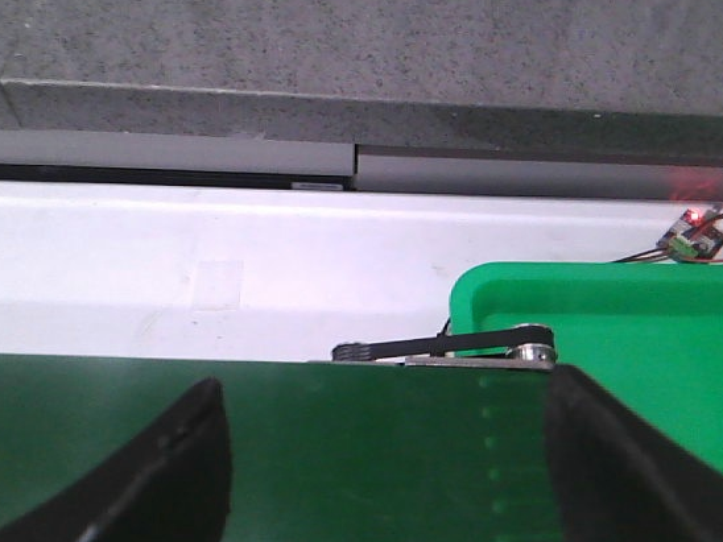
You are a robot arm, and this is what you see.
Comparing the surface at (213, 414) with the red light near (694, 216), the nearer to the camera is the surface at (213, 414).
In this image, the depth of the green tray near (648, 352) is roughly 0.410 meters.
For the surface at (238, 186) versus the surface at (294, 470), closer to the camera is the surface at (294, 470).
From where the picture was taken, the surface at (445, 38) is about 0.453 meters away.
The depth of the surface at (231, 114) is 0.421 meters.
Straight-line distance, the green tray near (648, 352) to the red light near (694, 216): 0.131 meters.
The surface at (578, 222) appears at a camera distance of 0.477 meters.
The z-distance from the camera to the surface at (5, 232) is 0.455 meters.
